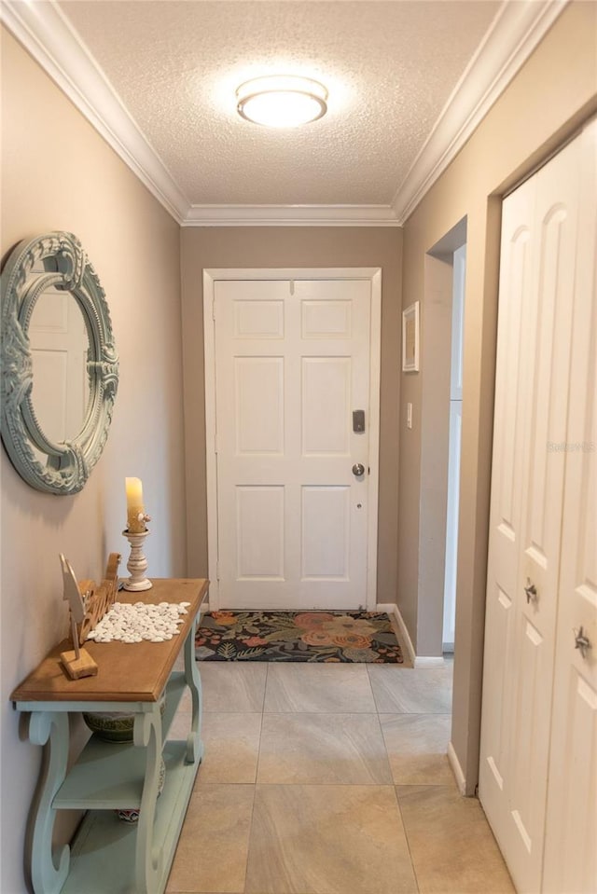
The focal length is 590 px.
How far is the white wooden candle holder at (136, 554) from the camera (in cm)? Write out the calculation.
Opposite edges: (143, 516), (142, 591)
Actual size ≈ 27.0 cm
Size in the image = sqrt((143 - 142)^2 + (591 - 516)^2) = 75 px
Depth = focal length * actual size / size in the image = 590 * 27.0 / 75 = 212.4 cm
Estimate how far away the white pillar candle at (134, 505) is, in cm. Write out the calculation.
Opposite edges: (133, 477), (136, 533)
Actual size ≈ 19.9 cm
Size in the image = sqrt((136 - 133)^2 + (533 - 477)^2) = 56 px
Depth = focal length * actual size / size in the image = 590 * 19.9 / 56 = 209.7 cm
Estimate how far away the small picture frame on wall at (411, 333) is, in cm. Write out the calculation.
Opposite edges: (410, 305), (410, 373)
Actual size ≈ 35.6 cm
Size in the image = 373 - 305 = 68 px
Depth = focal length * actual size / size in the image = 590 * 35.6 / 68 = 308.9 cm
